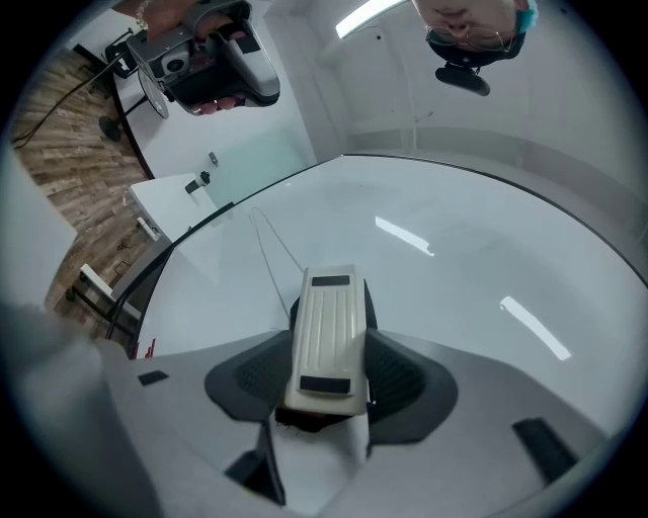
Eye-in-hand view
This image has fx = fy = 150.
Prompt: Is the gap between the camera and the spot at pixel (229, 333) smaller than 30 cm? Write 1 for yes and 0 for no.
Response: 1

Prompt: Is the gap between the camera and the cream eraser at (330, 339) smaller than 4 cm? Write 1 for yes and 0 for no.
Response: 0

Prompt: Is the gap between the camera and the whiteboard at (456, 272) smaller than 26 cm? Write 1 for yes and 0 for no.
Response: 1

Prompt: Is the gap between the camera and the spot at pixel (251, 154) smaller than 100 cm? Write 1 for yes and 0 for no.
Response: 0

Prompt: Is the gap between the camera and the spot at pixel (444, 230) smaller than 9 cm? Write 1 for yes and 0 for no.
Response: 0

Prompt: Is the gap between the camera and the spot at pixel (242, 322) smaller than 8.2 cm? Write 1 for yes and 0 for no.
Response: 0

